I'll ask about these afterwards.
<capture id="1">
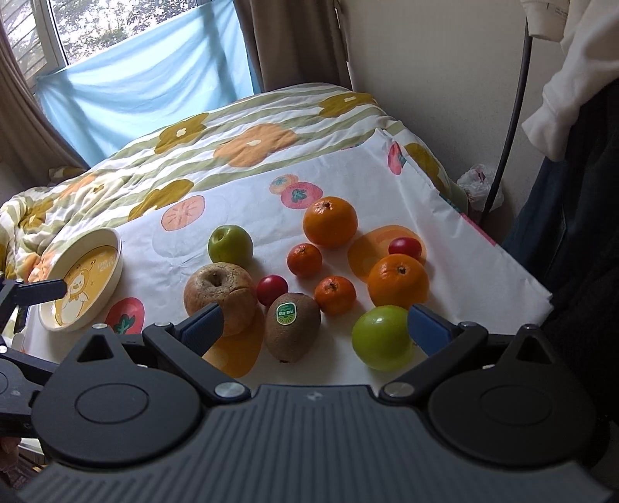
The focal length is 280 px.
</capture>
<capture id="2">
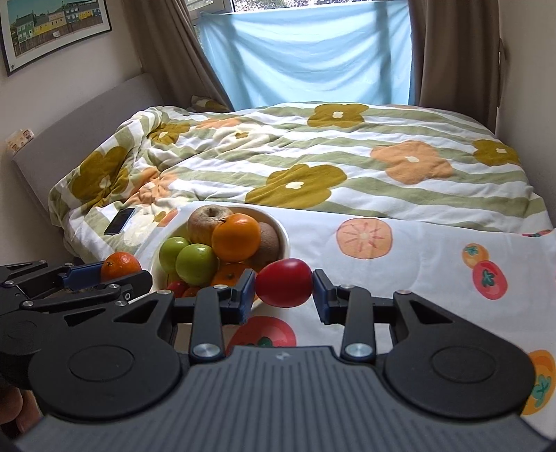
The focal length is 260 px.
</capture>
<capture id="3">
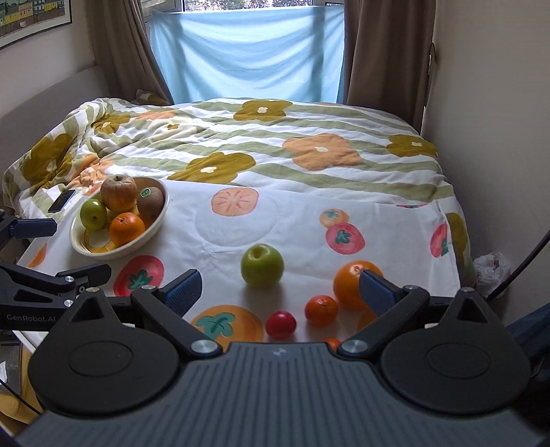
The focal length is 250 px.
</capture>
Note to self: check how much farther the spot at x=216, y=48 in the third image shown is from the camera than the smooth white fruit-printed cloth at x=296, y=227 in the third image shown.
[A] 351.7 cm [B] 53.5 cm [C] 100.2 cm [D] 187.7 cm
[C]
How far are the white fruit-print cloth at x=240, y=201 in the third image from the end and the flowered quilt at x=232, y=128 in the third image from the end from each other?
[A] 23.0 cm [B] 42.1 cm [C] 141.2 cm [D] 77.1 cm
[D]
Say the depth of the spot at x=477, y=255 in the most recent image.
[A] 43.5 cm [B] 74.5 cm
[B]
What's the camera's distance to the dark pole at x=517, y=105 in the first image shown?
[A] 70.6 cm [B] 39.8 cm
[B]
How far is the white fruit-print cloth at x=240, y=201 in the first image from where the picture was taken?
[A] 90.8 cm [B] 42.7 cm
[B]
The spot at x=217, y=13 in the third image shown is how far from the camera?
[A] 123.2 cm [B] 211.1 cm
[A]
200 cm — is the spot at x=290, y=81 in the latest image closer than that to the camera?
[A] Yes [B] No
[A]
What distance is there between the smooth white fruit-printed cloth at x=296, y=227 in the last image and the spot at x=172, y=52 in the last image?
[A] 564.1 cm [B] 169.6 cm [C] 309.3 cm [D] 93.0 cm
[B]
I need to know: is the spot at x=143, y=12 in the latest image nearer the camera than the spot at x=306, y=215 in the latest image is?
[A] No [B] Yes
[A]
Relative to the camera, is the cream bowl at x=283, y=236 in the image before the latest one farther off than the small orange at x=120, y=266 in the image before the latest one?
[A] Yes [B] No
[A]
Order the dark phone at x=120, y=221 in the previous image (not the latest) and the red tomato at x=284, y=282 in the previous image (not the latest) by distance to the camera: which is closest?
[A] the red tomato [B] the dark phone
[A]
